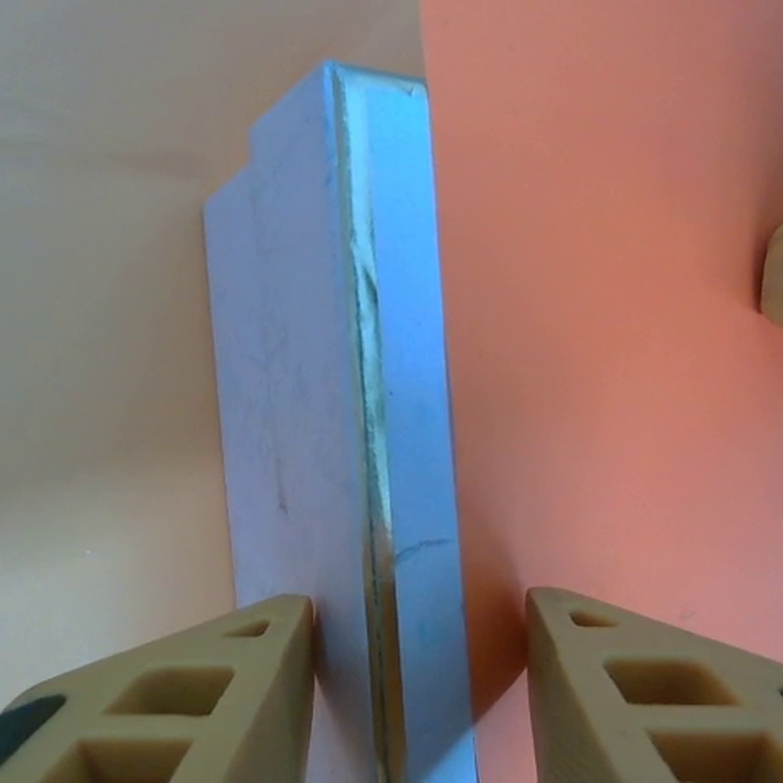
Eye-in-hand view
Which direction, left or right, aligns the end effector with the paper located at (645, 327)?
Answer: right
Is the gripper going to be short of the paper located at (645, 327) even after moving 5.7 centimetres in the direction it points? Yes or no?
Answer: no
Determine whether the gift box located at (327, 408) is positioned to the right of the gripper in the frame. Yes or no?
Answer: no
